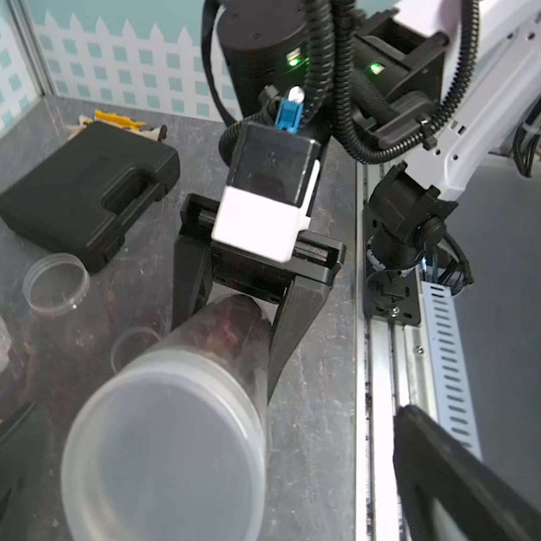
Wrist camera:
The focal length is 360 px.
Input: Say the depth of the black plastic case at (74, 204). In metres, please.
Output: Close to 0.517 m.
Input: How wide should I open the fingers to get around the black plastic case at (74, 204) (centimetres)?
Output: Around 23.0 cm across.
